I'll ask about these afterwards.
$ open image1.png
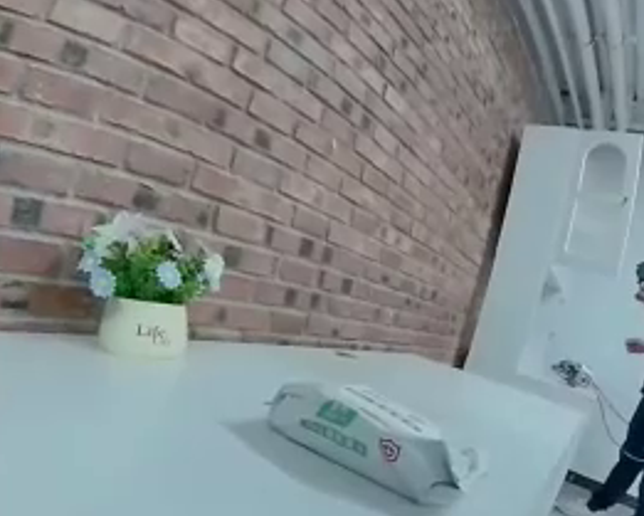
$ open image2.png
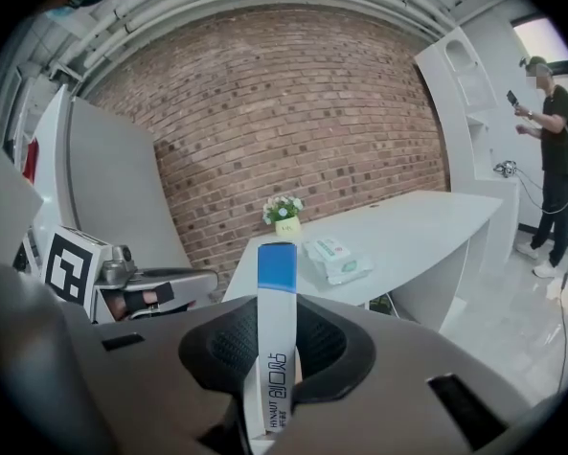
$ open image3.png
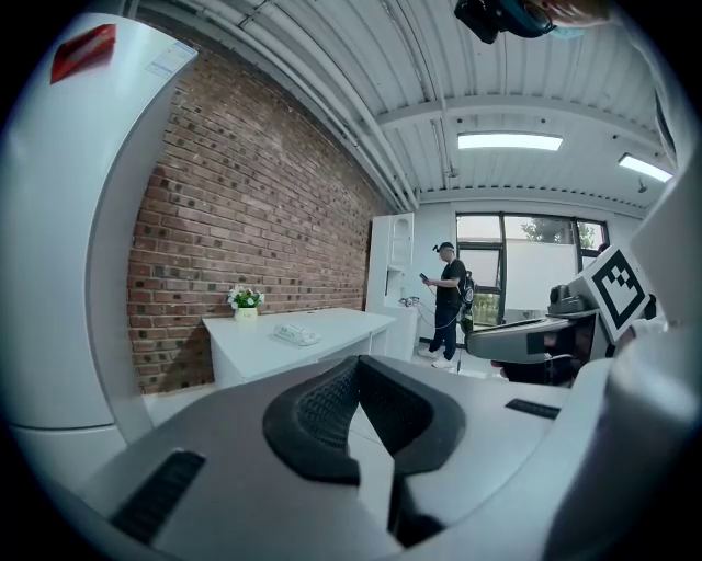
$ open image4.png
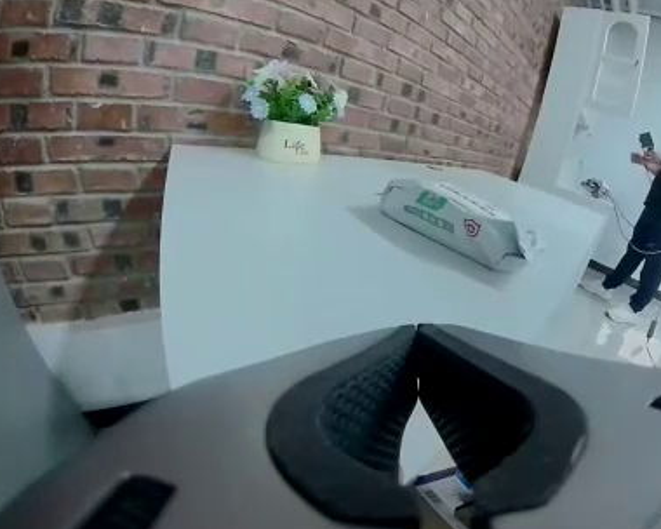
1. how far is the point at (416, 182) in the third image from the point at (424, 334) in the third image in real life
~2719 mm
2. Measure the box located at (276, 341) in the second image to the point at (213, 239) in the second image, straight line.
That's roughly 802 mm.
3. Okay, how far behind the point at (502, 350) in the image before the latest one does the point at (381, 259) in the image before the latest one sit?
Around 1872 mm deeper.
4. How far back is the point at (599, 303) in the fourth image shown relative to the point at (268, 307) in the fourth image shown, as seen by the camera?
That's about 1153 mm.
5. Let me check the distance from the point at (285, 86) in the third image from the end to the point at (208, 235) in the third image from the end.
Around 953 mm, point to point.
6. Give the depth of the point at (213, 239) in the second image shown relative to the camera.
I'd estimate 785 mm.
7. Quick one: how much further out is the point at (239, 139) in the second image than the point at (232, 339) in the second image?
The point at (239, 139) in the second image is 593 mm farther back.
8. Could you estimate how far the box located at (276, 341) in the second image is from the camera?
It's roughly 91 mm from the lens.
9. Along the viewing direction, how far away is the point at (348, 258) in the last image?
Maybe 227 mm.
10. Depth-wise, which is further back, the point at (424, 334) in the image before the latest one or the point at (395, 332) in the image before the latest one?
That's the point at (424, 334) in the image before the latest one.
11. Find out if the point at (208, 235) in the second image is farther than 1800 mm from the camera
No
